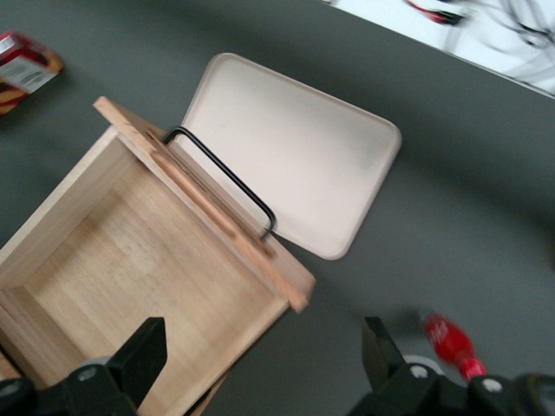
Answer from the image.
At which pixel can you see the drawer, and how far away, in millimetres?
[131, 261], 404 millimetres
